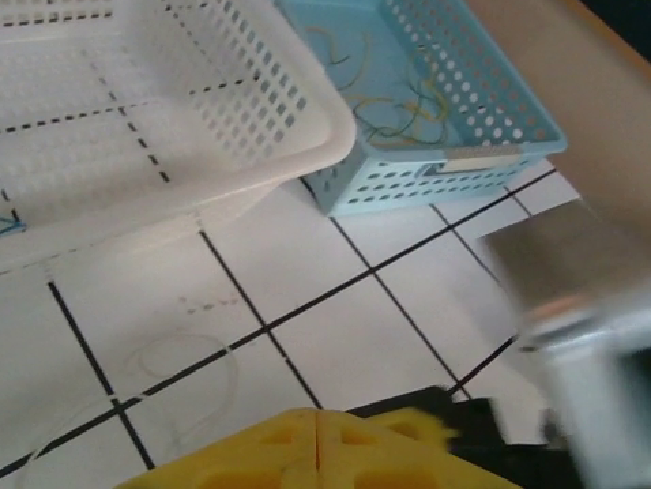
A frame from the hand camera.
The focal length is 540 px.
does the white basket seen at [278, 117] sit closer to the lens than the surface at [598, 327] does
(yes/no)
No
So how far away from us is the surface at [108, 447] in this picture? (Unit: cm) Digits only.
26.7
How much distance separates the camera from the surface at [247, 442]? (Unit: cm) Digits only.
7.8
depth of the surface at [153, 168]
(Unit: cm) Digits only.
36.8
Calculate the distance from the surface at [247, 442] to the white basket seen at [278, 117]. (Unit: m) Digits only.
0.288
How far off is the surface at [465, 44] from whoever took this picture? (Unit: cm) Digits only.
51.5
